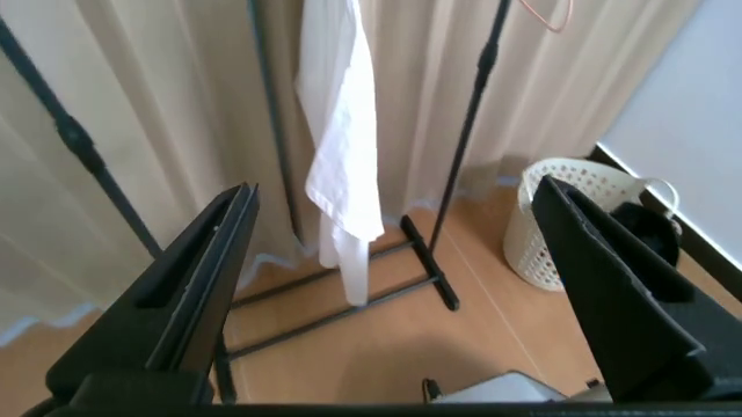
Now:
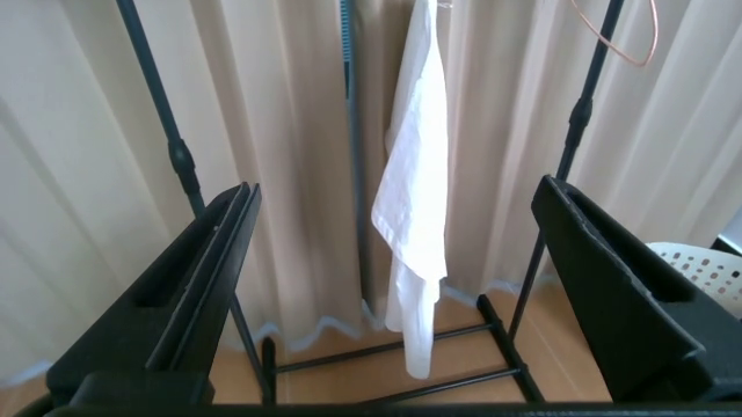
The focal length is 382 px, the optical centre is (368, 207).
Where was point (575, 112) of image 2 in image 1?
[483, 57]
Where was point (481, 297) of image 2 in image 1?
[404, 218]
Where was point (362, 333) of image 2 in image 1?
[297, 262]
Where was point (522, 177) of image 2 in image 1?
[436, 106]
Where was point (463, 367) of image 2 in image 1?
[390, 282]
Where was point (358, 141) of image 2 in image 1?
[273, 88]
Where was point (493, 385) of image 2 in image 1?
[417, 293]
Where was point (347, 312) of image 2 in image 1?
[280, 247]
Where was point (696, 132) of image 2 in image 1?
[585, 56]
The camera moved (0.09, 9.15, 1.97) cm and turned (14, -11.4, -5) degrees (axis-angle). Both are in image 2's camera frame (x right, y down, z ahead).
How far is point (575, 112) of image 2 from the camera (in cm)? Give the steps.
Same point in image 1: (483, 57)
Lens distortion: small
Corrected for the turn = (483, 57) rotated by (-14, 11.4, 5) degrees = (572, 163)
Parallax in y = 163 − 112 = 51 px
Pixels from centre = 163 − 207 = -44 px
Depth = (focal length × move down − pixels from centre × move ahead) / parallax = (382 × 9.15 − (-44) × 1.97) / 51 = (3495.3 − (-86.68)) / 51 = 3581.98 / 51 = 70.2 cm
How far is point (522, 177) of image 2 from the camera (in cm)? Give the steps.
Same point in image 1: (436, 106)
Lens distortion: small
Corrected for the turn = (436, 106) rotated by (-14, 11.4, 5) degrees = (520, 209)
Parallax in y = 209 − 177 = 32 px
Pixels from centre = 209 − 207 = 2 px
Depth = (focal length × move down − pixels from centre × move ahead) / parallax = (382 × 9.15 − 2 × 1.97) / 32 = (3495.3 − 3.94) / 32 = 3491.36 / 32 = 109.1 cm
